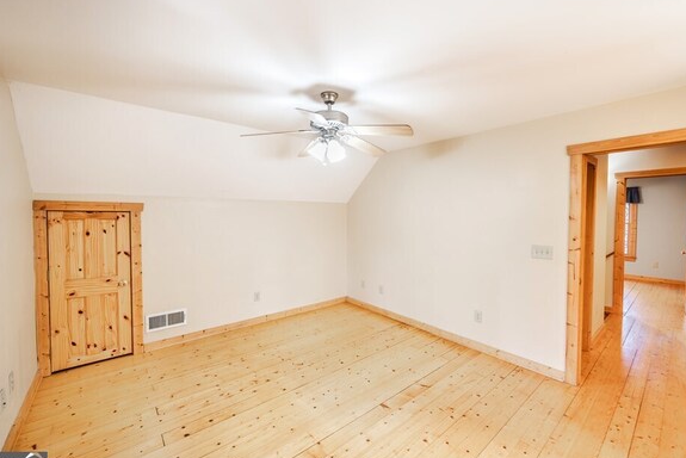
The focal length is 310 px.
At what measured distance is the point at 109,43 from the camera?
1.70 meters

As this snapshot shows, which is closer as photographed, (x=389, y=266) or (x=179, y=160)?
(x=179, y=160)

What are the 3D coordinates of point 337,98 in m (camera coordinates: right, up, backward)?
(-0.04, 1.00, -2.33)

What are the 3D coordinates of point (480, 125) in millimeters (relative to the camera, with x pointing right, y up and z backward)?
(1422, 1069, -3114)

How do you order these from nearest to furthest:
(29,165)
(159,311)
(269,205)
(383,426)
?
(383,426)
(29,165)
(159,311)
(269,205)

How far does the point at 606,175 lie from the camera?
3.91 metres

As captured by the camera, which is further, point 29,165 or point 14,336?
point 29,165

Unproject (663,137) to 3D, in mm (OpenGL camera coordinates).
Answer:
(2373, 676, -2181)

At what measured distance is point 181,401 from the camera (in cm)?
261

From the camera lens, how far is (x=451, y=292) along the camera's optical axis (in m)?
3.70

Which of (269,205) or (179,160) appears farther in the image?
(269,205)

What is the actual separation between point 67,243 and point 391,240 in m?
3.67

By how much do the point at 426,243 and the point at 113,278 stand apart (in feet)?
11.7

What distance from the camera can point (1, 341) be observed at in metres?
2.03

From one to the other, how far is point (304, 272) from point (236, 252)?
1.13m

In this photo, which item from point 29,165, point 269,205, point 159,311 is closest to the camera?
point 29,165

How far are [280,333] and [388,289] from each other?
5.35 feet

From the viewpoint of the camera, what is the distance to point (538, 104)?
8.20 feet

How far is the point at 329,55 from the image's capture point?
1766 mm

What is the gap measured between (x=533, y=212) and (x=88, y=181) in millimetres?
4345

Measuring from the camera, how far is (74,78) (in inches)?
84.9

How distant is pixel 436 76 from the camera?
2.02 meters

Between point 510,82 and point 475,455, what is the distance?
2.49 metres
